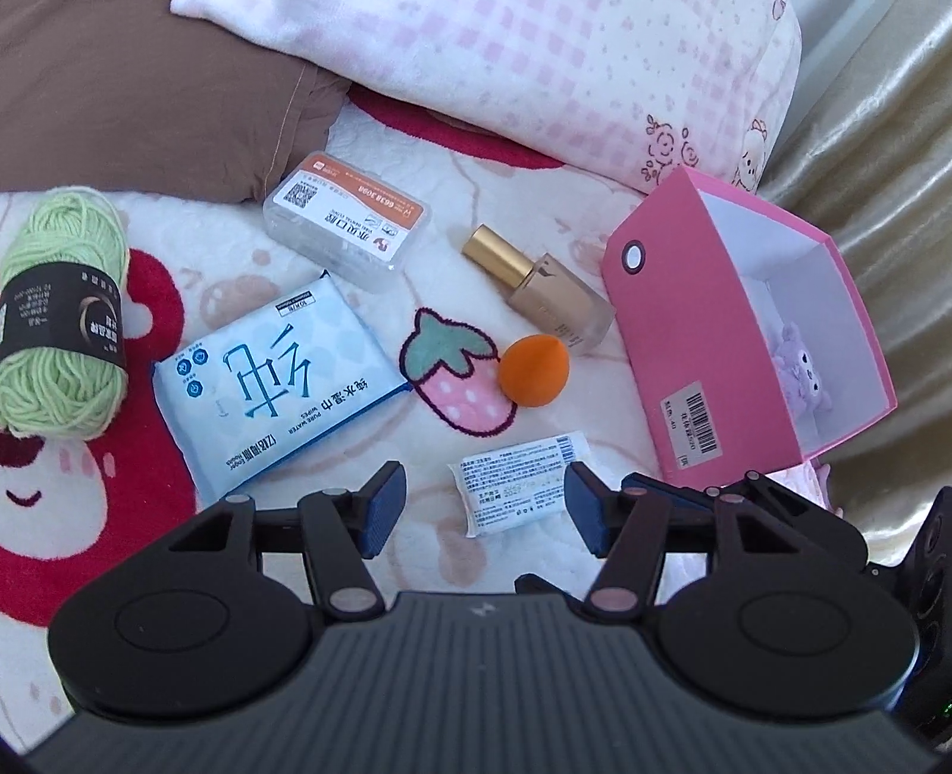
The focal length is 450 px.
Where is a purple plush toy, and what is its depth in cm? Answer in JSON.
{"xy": [804, 393], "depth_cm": 35.4}
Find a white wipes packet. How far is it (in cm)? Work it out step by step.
Position in the image: (507, 487)
Opposite edges: (516, 445), (535, 519)
Span in pixels = √((535 − 516)² + (519 − 445)²) = 76 px
True span ≈ 4.1 cm
Distance = focal length × true span / span in pixels = 450 × 4.1 / 76 = 24.3 cm
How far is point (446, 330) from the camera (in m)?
0.270
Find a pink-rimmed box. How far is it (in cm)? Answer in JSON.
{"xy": [705, 272], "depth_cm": 24.5}
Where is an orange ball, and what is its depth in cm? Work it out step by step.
Position in the image: (534, 367)
Opposite edges: (498, 370), (569, 370)
Span in pixels = 569 − 498 = 71 px
True span ≈ 4.1 cm
Distance = focal length × true span / span in pixels = 450 × 4.1 / 71 = 26.0 cm
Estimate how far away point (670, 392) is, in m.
0.280
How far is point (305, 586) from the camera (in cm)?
17.7
